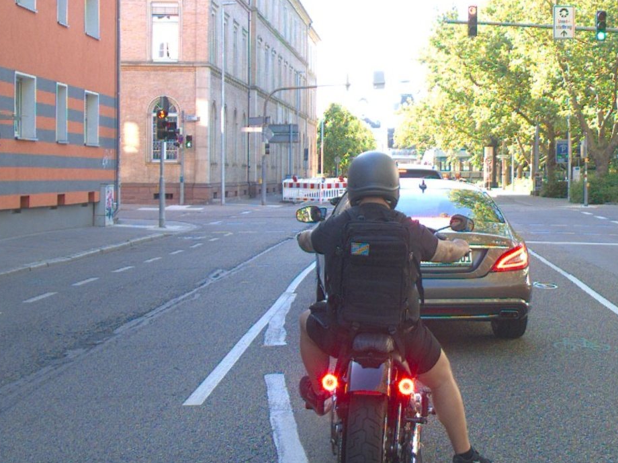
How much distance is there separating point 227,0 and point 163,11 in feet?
17.1

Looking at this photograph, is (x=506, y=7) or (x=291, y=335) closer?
(x=291, y=335)

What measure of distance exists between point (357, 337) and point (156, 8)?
45635 millimetres

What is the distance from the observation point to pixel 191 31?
4867 centimetres

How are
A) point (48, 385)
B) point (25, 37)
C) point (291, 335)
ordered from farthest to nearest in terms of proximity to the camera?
point (25, 37) > point (291, 335) > point (48, 385)

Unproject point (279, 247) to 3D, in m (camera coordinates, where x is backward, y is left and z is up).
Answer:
(-22.88, 0.60, -0.32)

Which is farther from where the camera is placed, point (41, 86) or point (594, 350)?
point (41, 86)

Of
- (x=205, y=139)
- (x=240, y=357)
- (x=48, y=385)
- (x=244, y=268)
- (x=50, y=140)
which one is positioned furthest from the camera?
(x=205, y=139)

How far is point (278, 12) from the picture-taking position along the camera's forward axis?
7132 centimetres

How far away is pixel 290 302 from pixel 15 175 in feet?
40.8

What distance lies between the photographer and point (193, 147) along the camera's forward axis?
48711 mm

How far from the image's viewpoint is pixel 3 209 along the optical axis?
2329 centimetres

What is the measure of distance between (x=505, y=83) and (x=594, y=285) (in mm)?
55938

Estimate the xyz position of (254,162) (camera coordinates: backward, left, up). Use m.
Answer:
(-61.17, 3.02, 3.66)

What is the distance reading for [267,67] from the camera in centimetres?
6682

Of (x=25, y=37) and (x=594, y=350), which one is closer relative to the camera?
(x=594, y=350)

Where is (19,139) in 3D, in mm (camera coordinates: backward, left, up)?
(-24020, 6169, 1895)

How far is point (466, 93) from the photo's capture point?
75.4 m

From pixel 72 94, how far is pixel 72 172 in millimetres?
1850

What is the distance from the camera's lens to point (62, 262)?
19.7 metres

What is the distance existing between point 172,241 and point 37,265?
7.54 m

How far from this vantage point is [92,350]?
32.7 feet

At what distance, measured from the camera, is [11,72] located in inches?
927
